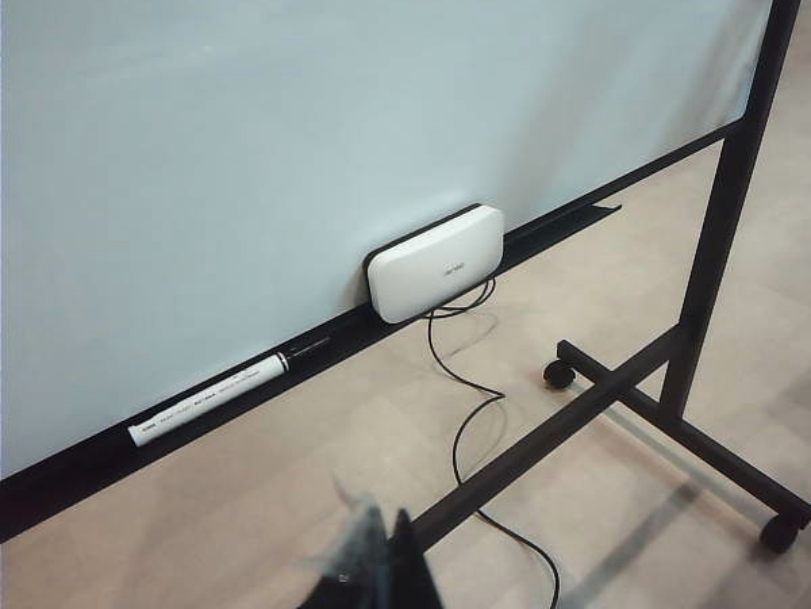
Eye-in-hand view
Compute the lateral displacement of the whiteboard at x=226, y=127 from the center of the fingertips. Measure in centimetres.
left by 11.9
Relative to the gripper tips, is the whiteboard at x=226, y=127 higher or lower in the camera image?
higher
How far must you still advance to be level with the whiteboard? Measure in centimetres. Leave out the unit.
29.0
